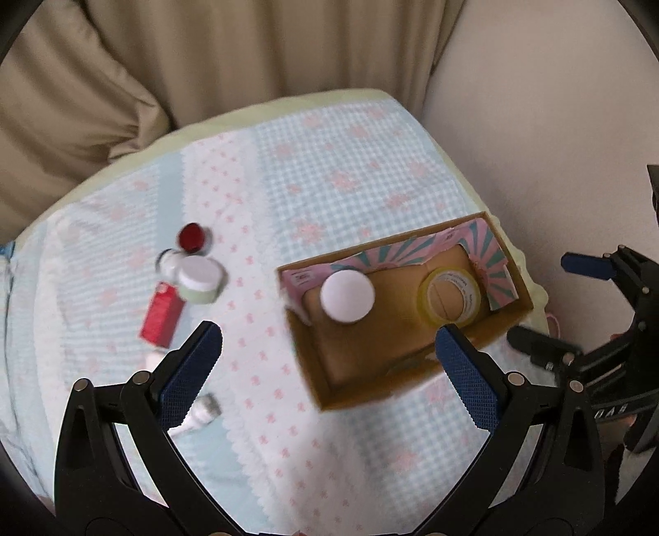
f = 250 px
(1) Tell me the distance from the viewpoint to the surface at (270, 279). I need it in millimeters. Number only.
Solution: 427
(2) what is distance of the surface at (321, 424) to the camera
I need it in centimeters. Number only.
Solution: 32.8
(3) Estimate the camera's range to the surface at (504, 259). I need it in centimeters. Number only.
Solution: 30.0
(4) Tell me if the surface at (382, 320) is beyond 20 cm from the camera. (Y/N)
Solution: Y
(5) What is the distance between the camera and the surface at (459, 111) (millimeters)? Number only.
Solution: 558
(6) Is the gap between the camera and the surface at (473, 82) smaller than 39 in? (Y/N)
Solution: Y
